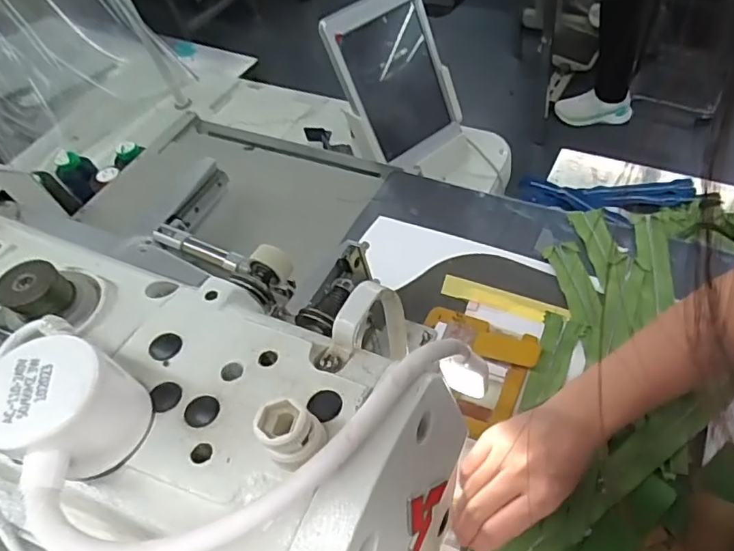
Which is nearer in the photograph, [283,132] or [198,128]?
[198,128]

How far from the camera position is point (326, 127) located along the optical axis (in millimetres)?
950

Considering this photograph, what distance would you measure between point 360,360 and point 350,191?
472 millimetres

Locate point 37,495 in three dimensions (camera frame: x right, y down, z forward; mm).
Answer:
(-94, 65, 175)

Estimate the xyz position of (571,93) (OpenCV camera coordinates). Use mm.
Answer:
(755, -662, 1935)

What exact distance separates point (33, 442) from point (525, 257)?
0.460 m

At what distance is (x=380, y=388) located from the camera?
19.2 cm

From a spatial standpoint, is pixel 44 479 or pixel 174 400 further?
pixel 174 400

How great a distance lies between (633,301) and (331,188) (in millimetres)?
375

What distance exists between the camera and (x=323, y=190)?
68.4 cm

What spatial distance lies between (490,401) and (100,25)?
867mm

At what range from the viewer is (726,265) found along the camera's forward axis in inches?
19.68

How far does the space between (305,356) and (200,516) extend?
0.065 metres

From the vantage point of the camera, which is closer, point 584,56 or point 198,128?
point 198,128

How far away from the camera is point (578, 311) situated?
49.8 cm

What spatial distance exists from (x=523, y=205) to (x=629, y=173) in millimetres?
484

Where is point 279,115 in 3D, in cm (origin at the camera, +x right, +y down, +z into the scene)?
(-13.9, -27.2, 102.1)

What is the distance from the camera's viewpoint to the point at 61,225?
0.624 m

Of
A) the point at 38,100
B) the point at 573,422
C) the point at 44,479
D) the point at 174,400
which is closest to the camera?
the point at 44,479

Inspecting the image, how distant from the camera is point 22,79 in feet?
3.008

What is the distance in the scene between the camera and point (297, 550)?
0.580 feet

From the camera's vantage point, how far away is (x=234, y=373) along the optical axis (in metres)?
0.219

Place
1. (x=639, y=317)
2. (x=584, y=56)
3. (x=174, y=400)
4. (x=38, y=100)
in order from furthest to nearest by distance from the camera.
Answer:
(x=584, y=56) > (x=38, y=100) > (x=639, y=317) > (x=174, y=400)
